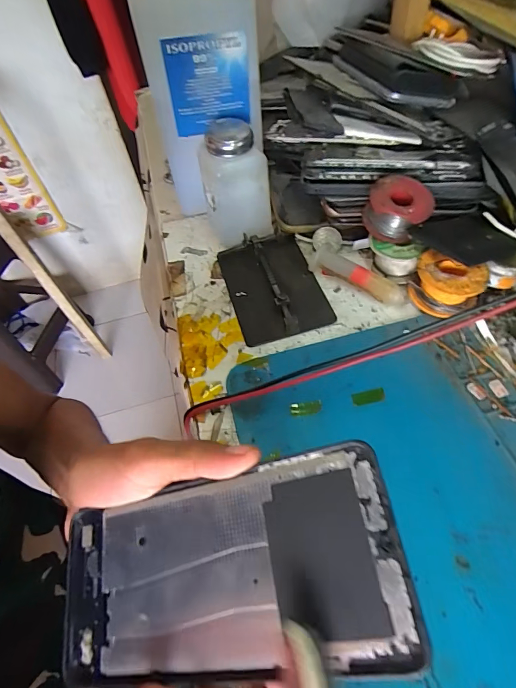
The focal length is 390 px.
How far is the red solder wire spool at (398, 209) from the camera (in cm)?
33.5
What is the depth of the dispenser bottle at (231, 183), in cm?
36.1
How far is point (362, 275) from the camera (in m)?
0.332
